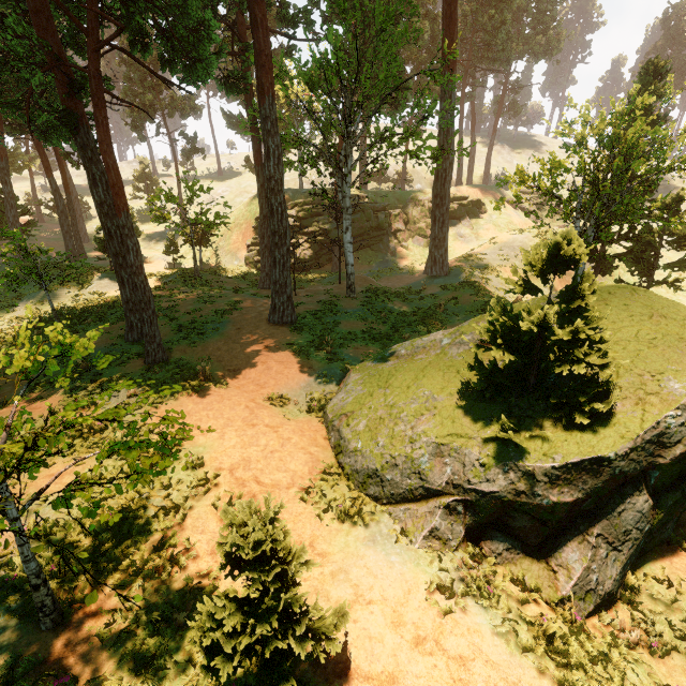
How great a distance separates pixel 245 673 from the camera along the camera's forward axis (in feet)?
17.9

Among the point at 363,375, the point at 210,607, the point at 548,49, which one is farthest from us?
the point at 548,49

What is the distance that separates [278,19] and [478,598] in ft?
116

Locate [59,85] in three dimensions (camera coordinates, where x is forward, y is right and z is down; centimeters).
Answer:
(1312, -1085, -986)

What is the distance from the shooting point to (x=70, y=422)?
4.29m

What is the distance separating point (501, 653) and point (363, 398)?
6.43 meters

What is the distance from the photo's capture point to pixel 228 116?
4397cm

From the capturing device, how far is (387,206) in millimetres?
40219

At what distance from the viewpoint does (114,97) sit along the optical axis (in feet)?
42.8

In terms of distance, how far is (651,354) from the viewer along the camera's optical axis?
25.1 feet

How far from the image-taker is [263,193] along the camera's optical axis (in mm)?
24969

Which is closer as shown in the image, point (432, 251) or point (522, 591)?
point (522, 591)

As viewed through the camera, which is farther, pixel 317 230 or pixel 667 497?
pixel 317 230

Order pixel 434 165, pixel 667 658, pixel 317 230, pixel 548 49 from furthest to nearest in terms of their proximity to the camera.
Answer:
pixel 434 165
pixel 548 49
pixel 317 230
pixel 667 658

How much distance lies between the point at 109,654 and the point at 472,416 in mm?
8148

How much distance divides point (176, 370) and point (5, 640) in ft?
30.0

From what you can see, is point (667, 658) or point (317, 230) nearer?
point (667, 658)

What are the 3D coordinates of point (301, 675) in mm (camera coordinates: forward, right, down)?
(5477, -659, 5314)

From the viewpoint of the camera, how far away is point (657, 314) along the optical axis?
8.65 m

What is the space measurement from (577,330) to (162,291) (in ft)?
84.5

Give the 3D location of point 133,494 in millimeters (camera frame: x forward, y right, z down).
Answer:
(8328, -5088, 3683)

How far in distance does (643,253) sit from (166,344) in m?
31.9

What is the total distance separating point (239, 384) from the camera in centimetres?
1393
